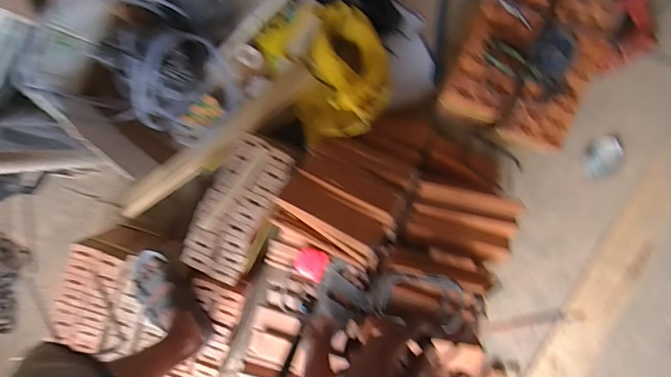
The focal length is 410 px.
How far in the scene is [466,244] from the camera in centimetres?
89.9

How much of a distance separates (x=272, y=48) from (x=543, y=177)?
81.3 cm

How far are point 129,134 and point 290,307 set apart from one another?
1.941ft

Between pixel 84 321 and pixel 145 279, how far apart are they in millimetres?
208

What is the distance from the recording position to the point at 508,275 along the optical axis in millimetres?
1176

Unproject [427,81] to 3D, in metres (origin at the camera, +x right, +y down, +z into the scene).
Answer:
(0.241, -0.279, 1.062)

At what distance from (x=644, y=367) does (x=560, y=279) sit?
412mm

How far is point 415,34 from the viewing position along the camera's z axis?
1044 mm

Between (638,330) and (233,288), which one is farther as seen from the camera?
(638,330)

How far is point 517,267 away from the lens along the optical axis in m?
1.16

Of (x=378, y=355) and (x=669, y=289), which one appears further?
(x=669, y=289)

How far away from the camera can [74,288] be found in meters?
1.02

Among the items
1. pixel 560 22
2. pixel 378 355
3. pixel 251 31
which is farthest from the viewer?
pixel 251 31

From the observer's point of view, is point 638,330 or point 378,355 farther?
point 638,330

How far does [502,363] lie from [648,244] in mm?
532

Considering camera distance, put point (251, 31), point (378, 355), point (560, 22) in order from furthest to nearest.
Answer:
point (251, 31)
point (560, 22)
point (378, 355)

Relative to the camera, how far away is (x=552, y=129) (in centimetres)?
86.2

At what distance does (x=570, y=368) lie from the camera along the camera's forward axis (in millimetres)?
1166

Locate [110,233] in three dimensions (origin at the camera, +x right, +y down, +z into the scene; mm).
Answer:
(-595, 119, 1129)

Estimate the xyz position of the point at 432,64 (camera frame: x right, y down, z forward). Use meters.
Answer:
(0.256, -0.327, 1.069)

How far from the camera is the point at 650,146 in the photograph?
1.05 metres

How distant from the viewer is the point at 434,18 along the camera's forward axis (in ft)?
3.55

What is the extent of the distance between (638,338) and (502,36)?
3.360 feet
